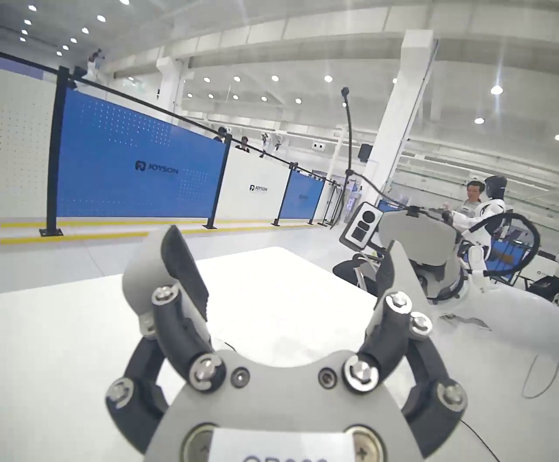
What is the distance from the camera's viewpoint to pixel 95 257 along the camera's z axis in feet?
4.559

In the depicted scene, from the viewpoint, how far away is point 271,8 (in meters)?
3.941

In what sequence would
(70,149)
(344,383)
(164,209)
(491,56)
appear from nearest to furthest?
(344,383)
(70,149)
(164,209)
(491,56)

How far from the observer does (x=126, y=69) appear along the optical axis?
5.185m

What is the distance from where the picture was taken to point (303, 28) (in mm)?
4207

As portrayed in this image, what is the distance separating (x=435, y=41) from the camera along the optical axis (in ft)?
12.811

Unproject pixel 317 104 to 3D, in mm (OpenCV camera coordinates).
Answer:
(920, -3523, 5749)

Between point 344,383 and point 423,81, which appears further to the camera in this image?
point 423,81

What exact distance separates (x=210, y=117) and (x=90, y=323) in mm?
6770

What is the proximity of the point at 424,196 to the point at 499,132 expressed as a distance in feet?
7.148

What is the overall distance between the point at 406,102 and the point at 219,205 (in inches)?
177.87

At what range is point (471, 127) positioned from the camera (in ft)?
15.440

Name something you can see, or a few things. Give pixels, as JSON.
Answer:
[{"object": "tie", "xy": [349, 131]}]

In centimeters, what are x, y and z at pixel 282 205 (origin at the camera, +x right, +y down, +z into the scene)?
(-1.7, -43.8, 365.8)

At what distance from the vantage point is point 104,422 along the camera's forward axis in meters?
0.193

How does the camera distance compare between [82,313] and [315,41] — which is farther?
[315,41]

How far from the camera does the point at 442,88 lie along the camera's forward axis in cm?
456.6

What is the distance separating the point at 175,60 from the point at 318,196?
16.453 ft
